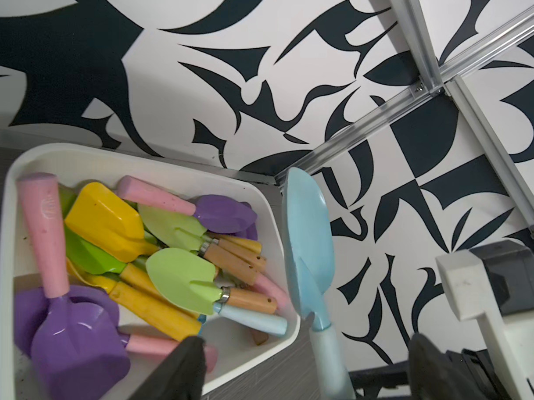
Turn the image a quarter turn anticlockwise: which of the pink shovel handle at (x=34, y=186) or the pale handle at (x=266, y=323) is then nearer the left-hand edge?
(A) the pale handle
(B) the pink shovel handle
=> B
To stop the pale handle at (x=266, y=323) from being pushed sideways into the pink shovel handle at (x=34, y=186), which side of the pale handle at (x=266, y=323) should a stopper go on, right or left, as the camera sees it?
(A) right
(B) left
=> B
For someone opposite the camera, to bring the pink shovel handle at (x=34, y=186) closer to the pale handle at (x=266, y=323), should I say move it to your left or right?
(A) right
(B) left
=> B
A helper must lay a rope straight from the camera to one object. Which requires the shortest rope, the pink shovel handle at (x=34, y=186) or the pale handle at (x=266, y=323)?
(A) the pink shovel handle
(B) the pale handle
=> A
